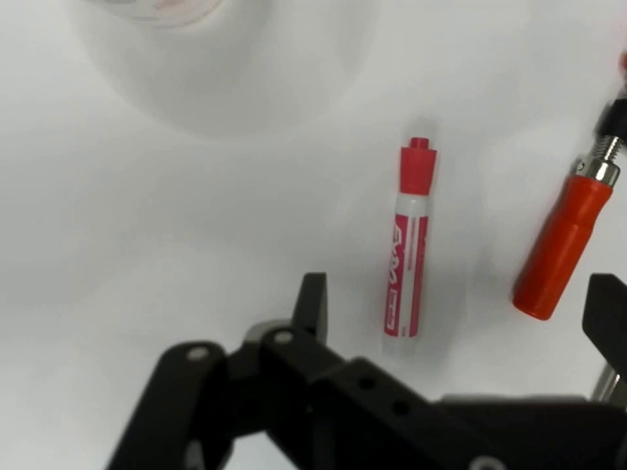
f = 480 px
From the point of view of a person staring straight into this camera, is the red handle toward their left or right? Left
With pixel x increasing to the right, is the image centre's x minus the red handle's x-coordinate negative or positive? Negative
